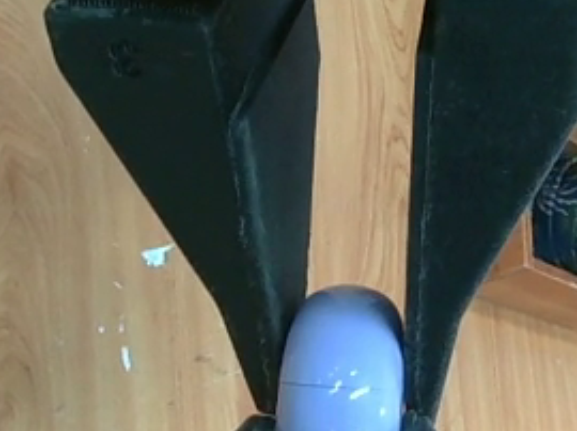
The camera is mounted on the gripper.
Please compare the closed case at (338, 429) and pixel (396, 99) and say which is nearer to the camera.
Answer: The closed case at (338, 429) is closer to the camera.
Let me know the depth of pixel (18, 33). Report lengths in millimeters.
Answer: Pixel (18, 33) sits about 310 mm away.
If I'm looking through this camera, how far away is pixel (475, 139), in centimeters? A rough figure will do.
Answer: Roughly 11 cm from the viewpoint.
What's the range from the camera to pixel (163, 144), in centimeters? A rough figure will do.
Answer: Around 12 cm.
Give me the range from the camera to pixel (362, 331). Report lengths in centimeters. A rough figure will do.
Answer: Roughly 13 cm from the viewpoint.
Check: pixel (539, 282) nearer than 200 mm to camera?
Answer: no
